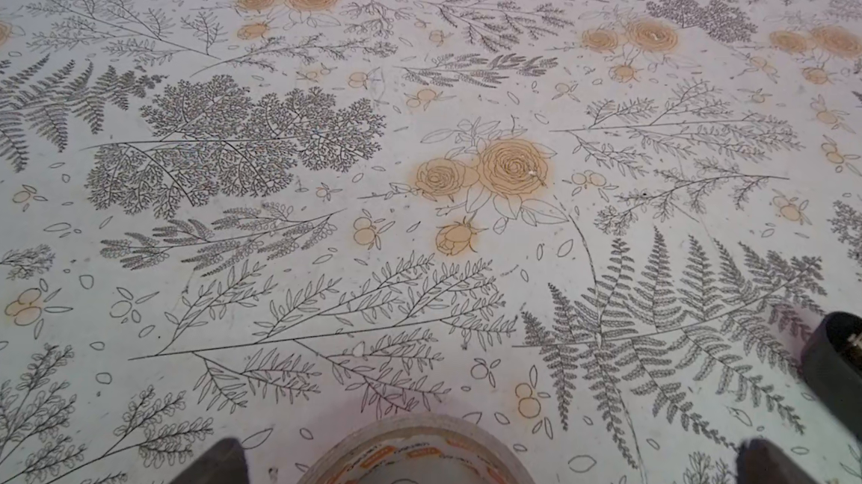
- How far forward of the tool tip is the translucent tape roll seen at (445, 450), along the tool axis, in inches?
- 2.4 in.
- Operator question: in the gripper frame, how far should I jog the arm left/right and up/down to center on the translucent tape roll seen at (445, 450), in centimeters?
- Go 1.7 cm to the left and 7.7 cm down.
